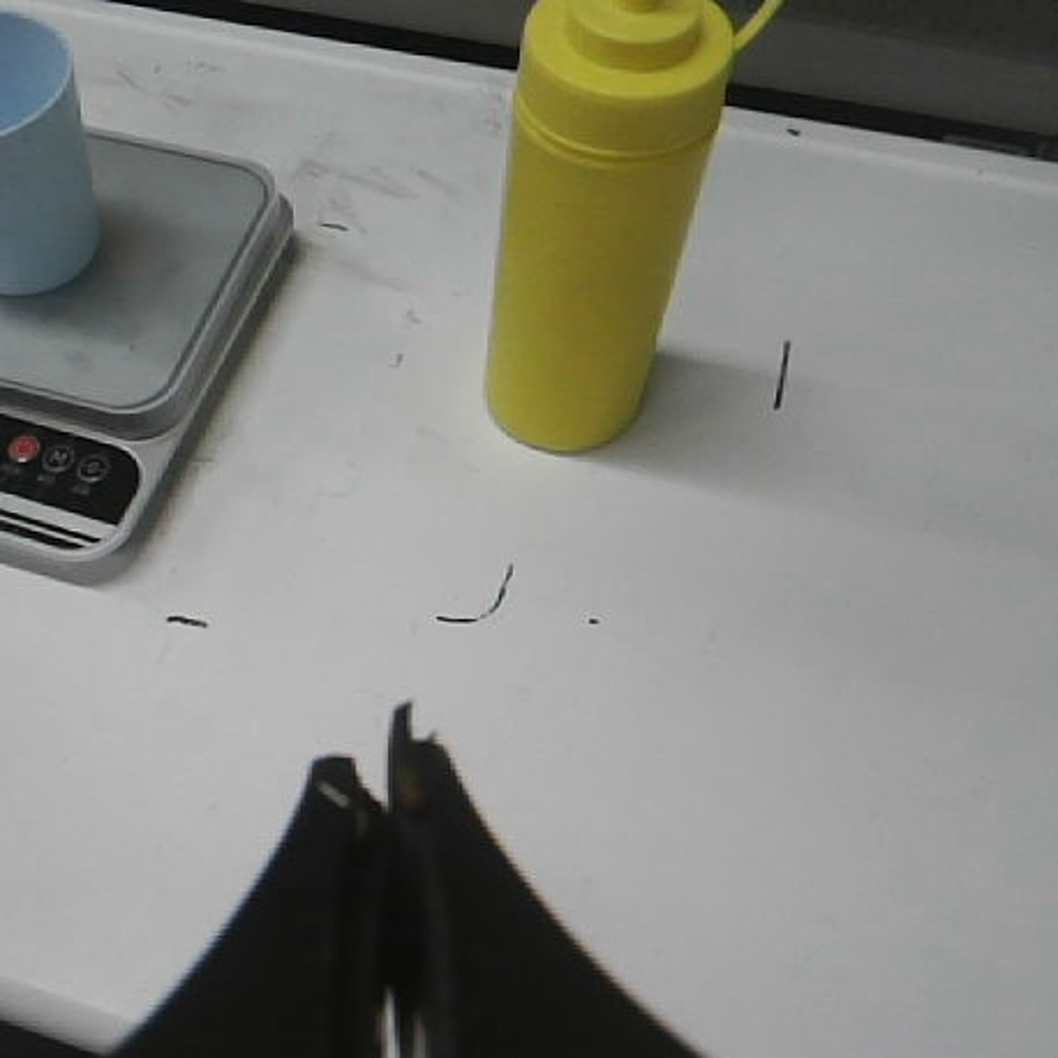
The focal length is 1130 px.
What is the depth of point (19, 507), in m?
0.42
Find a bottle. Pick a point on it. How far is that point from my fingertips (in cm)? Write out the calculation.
Where the fingertips would meet: at (391, 839), depth ≈ 11.7 cm
Bottle: at (617, 93), depth ≈ 31.6 cm
Ahead = object depth - fingertip depth = 31.6 - 11.7 = 19.9 cm
Right of the fingertips ≈ 6.8 cm
Down from the fingertips ≈ -15.2 cm
Distance = sqrt(ahead^2 + right^2 + down^2) = sqrt(19.9^2 + 6.8^2 + (-15.2)^2) = 25.9 cm
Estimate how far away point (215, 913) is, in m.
0.36
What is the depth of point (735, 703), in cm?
39.5
